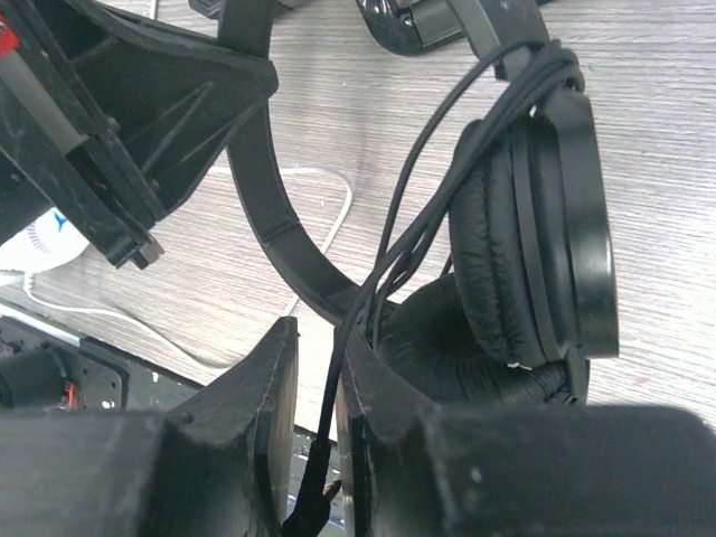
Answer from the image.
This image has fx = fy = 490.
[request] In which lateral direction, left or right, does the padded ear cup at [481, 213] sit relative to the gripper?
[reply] From what I can see, right.
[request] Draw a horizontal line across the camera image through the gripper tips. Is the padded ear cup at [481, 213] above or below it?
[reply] In the camera image, the padded ear cup at [481, 213] is above the gripper tips.
